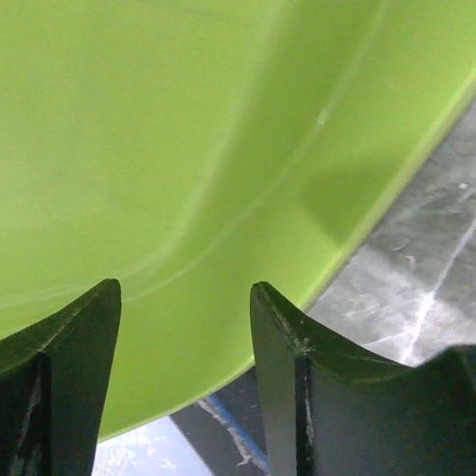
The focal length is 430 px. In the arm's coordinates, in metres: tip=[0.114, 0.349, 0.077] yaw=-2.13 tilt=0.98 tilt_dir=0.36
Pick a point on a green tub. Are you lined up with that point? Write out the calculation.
Green tub: pixel (35, 146)
Where the gripper would land if lowered straight down: (304, 246)
Gap right in the picture ≈ -0.061 m
Gap up in the picture ≈ 0.044 m
Picture right, in the arm's axes = (cos(yaw), sin(yaw)) = (cos(-2.13), sin(-2.13)) = (-0.531, -0.848)
Picture up, in the arm's axes = (-sin(yaw), cos(yaw)) = (0.848, -0.531)
Move = gap right · picture right + gap up · picture up = -0.061 · (-0.531, -0.848) + 0.044 · (0.848, -0.531) = (0.070, 0.028) m
New position = tip + move = (0.114, 0.349) + (0.070, 0.028) = (0.184, 0.377) m
Distance to move = √(0.070² + 0.028²) = 0.075 m
Lined up (within 0.02 m)? 0.075 ≥ 0.02, so no
